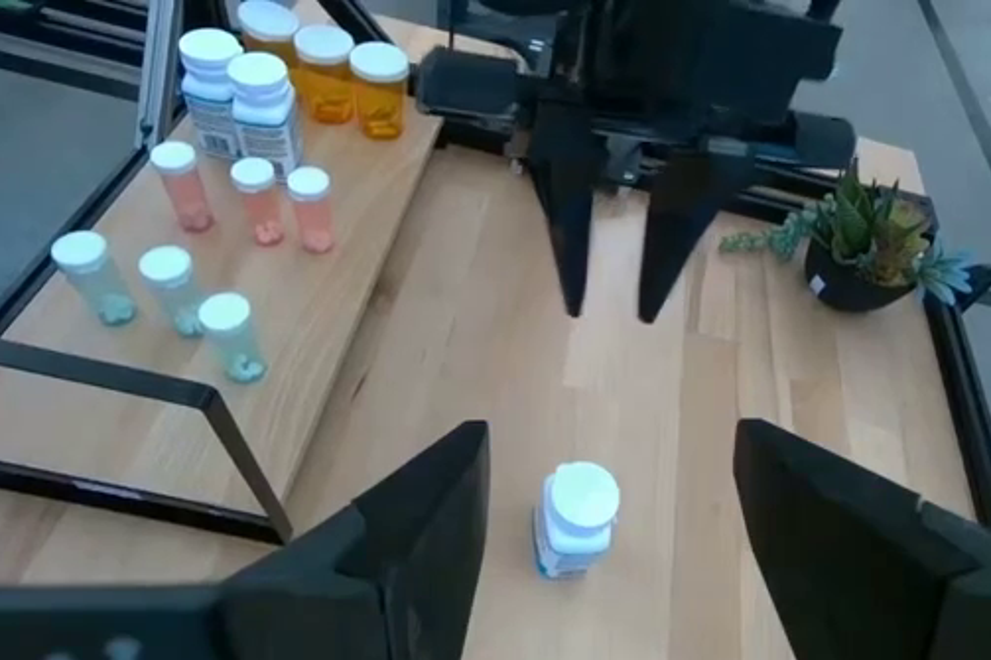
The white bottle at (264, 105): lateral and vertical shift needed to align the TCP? Left: 21.5 cm; up: 6.3 cm.
